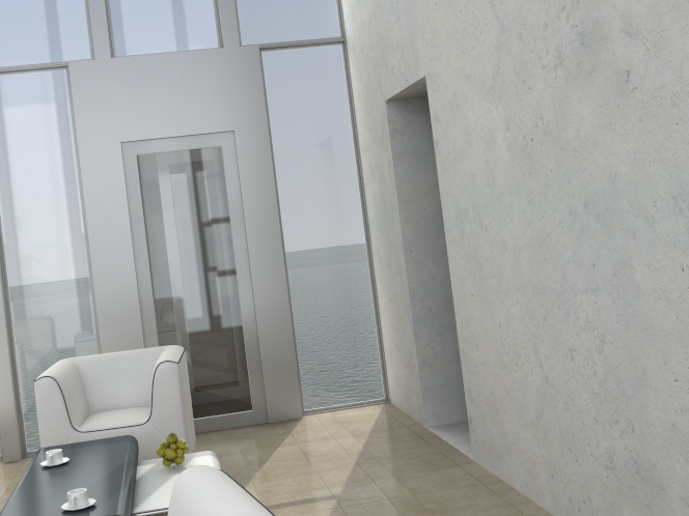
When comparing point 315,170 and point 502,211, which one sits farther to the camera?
point 315,170

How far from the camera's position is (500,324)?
14.4 feet

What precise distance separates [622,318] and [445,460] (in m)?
2.13

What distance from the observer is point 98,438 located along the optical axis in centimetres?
515

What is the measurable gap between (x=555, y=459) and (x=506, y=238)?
0.96 m

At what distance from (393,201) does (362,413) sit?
5.18 feet

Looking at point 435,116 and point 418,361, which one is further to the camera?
point 418,361

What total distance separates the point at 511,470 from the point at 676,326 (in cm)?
182

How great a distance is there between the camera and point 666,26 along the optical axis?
2717mm

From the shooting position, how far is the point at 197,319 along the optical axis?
6.51m

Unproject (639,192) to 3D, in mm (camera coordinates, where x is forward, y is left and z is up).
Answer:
(3002, -944, 213)

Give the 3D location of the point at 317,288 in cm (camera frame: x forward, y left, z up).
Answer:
(676, 20, -22)

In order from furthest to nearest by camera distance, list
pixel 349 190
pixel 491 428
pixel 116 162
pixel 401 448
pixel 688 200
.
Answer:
pixel 349 190
pixel 116 162
pixel 401 448
pixel 491 428
pixel 688 200

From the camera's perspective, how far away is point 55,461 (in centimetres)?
428

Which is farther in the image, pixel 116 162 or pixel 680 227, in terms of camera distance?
pixel 116 162

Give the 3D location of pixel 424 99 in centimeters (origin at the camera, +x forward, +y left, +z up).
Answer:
(594, -52, 102)

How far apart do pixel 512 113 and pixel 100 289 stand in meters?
3.52

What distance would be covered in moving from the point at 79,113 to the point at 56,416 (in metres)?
2.24

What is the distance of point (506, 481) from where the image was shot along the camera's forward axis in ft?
15.1

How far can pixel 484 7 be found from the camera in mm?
4056

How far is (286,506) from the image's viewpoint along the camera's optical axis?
4609 mm

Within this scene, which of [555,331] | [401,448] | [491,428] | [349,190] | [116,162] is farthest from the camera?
[349,190]

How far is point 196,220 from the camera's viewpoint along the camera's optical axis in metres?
6.50
